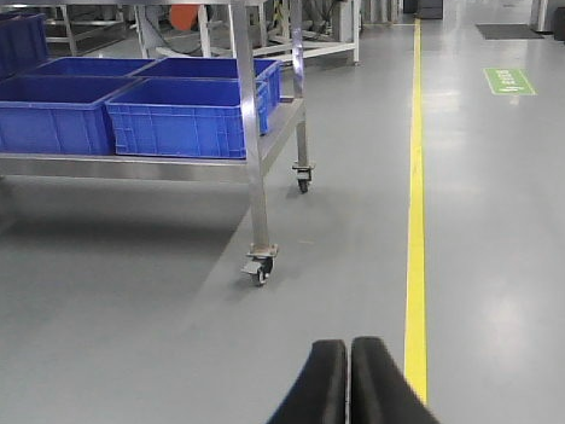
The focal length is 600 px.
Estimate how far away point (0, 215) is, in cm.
242.6
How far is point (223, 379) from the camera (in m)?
1.511
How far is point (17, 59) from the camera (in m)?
2.276
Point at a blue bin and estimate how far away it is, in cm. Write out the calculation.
Position in the image: (188, 118)
Endpoints: (111, 118), (240, 118)
Size in the image = 240 - 111 = 129 px
True size ~ 40.2 cm
Depth = focal length * true size / size in the image = 600 * 40.2 / 129 = 187.0 cm
